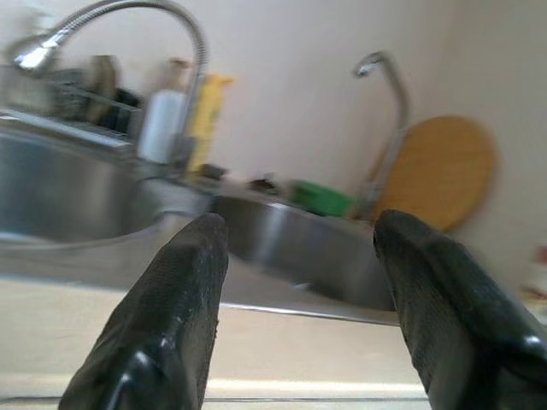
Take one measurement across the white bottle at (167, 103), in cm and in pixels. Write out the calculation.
True span ~ 18.5 cm
Endpoints: (153, 162), (178, 59)
Apparent span = sqrt((178 - 153)**2 + (162 - 59)**2) = 106 px
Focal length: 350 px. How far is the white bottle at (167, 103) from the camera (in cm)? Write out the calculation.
Depth = focal length * true span / apparent span = 350 * 18.5 / 106 = 61.1 cm
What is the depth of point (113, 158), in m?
0.568
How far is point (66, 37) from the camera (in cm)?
39.3
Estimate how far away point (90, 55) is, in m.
0.595
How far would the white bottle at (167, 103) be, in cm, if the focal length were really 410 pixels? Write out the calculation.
Depth = focal length * true span / apparent span = 410 * 18.5 / 106 = 71.6 cm
